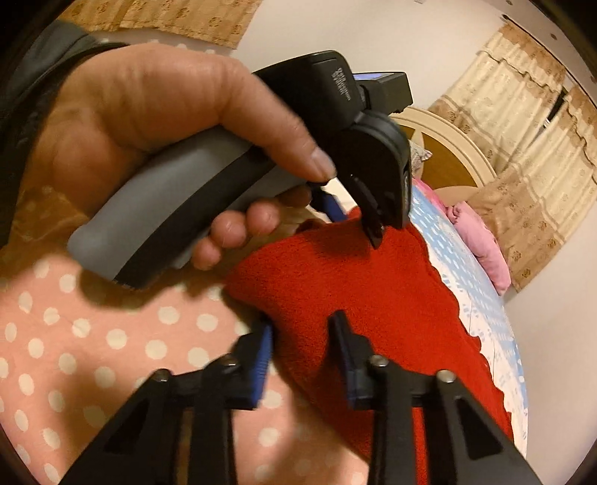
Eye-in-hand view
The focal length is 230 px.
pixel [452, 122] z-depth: 126.9 centimeters
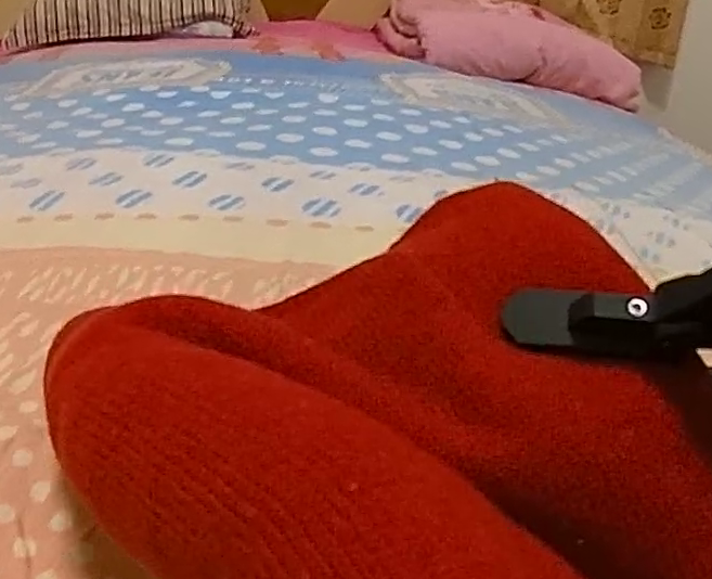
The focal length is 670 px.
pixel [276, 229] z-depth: 48.2 centimeters
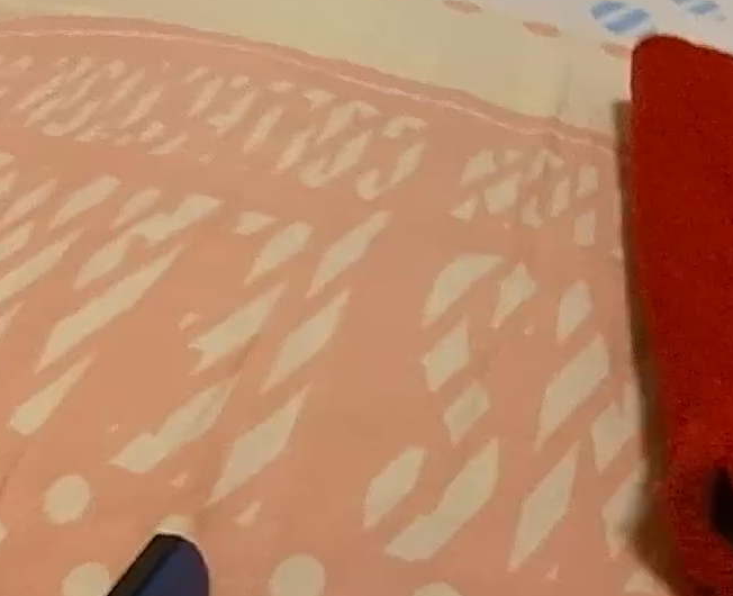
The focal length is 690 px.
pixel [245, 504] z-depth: 12.0 centimeters
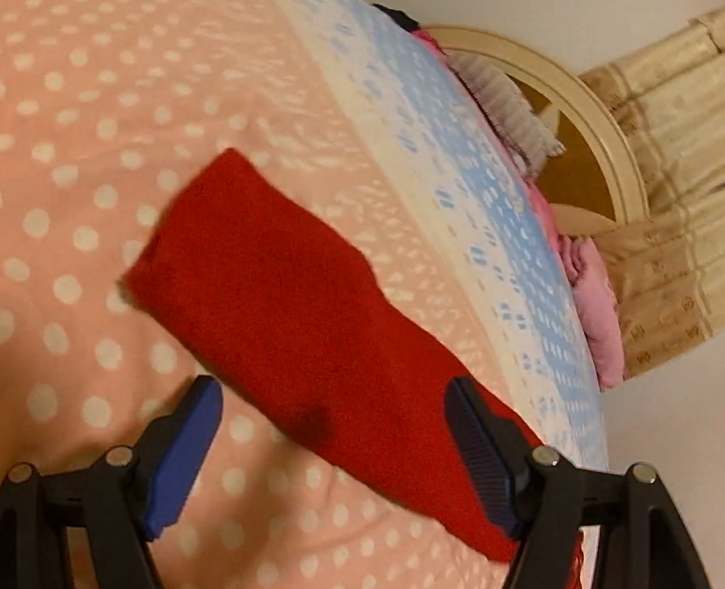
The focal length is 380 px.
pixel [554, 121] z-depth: 143.9 centimeters
